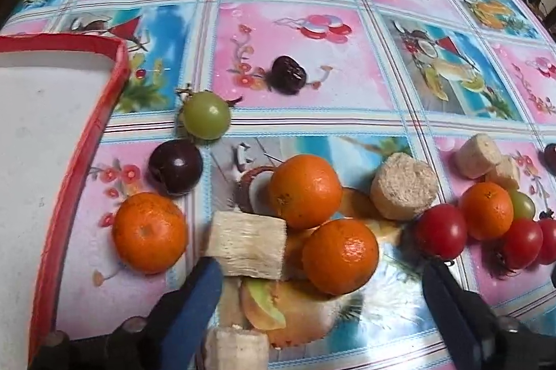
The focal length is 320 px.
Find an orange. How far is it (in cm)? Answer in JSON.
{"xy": [149, 233], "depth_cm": 11.2}
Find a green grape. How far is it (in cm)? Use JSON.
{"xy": [206, 114], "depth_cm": 15.3}
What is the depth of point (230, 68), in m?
0.20
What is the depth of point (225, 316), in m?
0.13
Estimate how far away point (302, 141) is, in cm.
18.3
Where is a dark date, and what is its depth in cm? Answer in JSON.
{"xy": [289, 75], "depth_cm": 18.8}
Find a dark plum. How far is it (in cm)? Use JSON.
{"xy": [176, 167], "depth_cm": 13.6}
